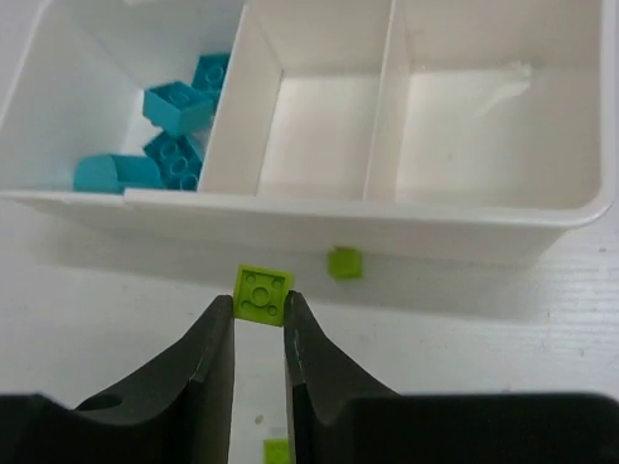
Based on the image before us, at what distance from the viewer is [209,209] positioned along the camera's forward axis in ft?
0.73

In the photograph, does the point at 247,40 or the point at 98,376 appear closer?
the point at 247,40

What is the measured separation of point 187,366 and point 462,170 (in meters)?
0.23

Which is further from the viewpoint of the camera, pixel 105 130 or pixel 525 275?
pixel 105 130

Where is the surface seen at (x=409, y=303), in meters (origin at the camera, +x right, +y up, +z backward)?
(0.053, -0.038, -0.270)

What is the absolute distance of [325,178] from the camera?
0.30 meters

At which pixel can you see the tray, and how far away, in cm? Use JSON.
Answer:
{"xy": [440, 237], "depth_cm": 21.8}

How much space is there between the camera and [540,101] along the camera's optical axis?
279 millimetres

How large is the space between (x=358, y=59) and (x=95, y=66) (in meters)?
0.18

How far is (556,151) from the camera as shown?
0.832 ft

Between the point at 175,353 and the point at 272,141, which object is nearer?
the point at 175,353

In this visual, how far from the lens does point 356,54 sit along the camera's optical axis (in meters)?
0.31

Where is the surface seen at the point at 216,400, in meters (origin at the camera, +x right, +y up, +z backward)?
(-0.017, -0.031, -0.091)

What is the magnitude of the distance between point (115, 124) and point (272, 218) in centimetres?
20.5

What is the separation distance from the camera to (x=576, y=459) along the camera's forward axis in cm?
3.2

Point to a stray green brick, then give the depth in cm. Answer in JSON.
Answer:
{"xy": [344, 262], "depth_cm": 27.2}

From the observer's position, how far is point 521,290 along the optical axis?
25.5 cm

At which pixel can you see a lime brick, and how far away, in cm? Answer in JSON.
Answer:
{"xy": [260, 293], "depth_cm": 14.9}

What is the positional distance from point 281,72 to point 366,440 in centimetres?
32.8

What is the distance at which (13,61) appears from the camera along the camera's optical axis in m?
0.46
